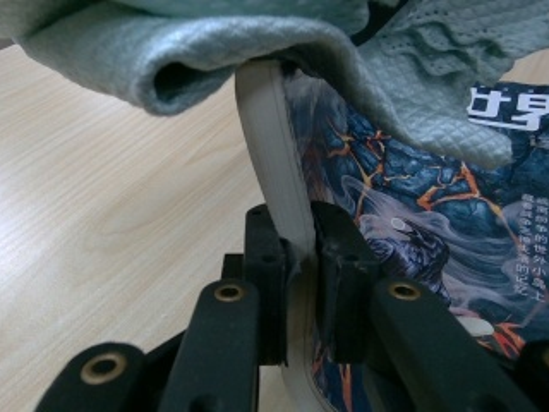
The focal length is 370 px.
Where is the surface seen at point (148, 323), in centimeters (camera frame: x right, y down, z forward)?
(-5.7, 5.3, 16.7)

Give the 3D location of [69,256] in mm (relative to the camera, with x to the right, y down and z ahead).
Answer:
(-111, 27, 197)

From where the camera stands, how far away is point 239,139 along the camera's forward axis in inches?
10.11

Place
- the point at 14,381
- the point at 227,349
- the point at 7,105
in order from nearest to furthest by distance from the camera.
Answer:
the point at 227,349 < the point at 14,381 < the point at 7,105

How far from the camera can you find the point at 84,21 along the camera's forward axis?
80mm

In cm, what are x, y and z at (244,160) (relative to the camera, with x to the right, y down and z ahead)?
(-2.0, -2.9, 24.1)

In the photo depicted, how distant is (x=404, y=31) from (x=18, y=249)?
0.220 metres

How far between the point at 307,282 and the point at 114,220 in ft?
0.526

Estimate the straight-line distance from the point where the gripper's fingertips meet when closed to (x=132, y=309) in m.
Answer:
0.103

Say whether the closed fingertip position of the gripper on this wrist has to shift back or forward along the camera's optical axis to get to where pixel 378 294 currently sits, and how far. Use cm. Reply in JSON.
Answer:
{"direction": "back", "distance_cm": 4.4}

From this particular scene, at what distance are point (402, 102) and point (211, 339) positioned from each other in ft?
0.211

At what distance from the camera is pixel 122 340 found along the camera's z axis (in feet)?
0.531

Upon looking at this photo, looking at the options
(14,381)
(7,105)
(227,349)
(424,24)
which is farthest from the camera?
(7,105)

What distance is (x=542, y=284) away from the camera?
0.539ft

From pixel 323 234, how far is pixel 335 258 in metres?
0.012

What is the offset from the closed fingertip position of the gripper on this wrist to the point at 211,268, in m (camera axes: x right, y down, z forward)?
(-0.038, 0.024, 0.072)

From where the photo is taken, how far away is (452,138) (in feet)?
0.276

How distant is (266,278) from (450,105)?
0.057 m

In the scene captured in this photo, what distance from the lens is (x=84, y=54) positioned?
0.079 meters

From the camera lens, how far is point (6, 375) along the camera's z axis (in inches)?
6.13

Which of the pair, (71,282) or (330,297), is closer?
(330,297)

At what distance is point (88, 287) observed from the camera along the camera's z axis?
0.183 m

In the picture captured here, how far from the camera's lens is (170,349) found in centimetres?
6.7

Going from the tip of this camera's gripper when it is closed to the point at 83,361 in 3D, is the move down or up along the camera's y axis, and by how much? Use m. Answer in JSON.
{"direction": "down", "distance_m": 0.017}

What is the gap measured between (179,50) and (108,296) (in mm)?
152

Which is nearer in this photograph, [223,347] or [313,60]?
[223,347]

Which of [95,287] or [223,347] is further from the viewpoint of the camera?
[95,287]
